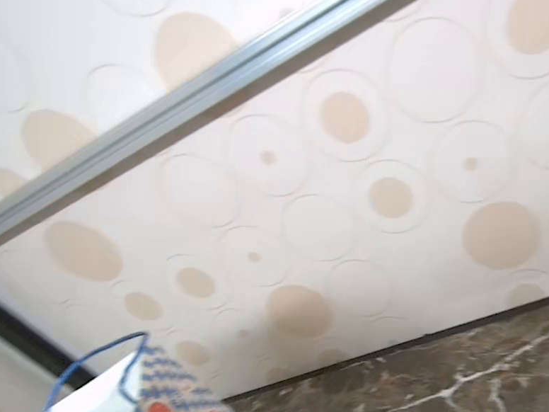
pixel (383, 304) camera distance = 0.701 meters
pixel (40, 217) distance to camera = 0.779 meters
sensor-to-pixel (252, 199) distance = 0.664 meters
